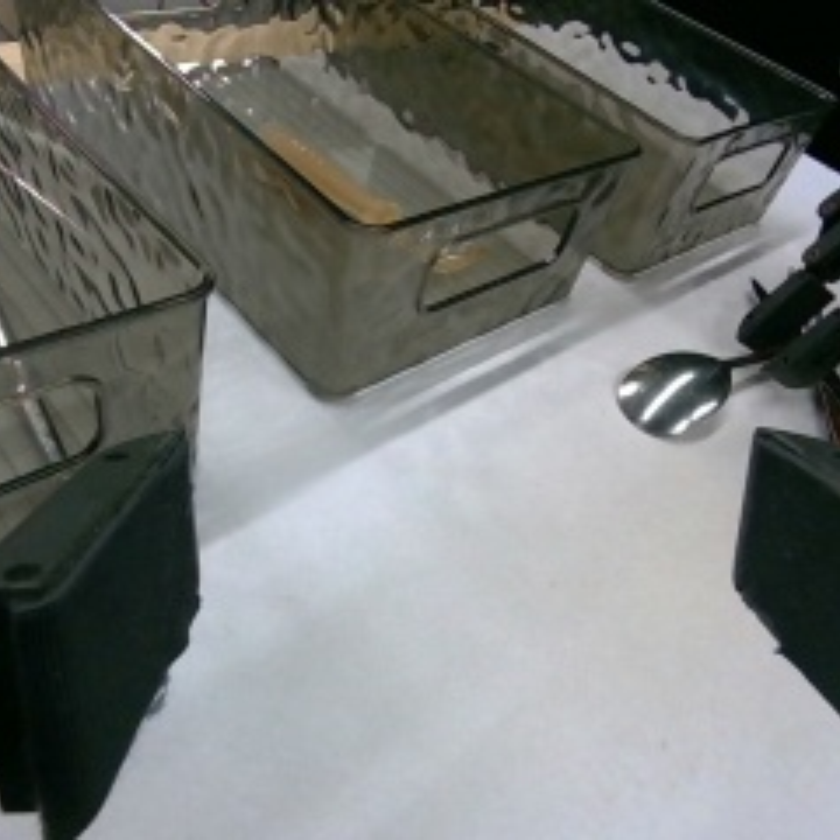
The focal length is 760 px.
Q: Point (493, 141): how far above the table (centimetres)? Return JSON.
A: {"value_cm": 4.2}
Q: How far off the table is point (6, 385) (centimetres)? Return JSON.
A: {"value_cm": 6.8}
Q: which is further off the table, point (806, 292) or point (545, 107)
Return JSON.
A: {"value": "point (545, 107)"}
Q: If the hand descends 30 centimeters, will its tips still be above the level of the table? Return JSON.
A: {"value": false}
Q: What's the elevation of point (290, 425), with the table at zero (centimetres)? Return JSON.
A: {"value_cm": 0.0}
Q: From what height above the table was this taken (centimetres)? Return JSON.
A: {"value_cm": 20.3}
